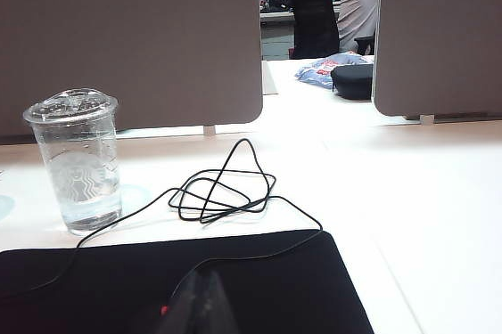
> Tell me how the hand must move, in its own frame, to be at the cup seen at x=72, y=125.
Left 17.2 centimeters / down 13.0 centimeters / forward 29.4 centimeters
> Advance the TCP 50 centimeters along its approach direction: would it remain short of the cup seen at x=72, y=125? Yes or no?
No
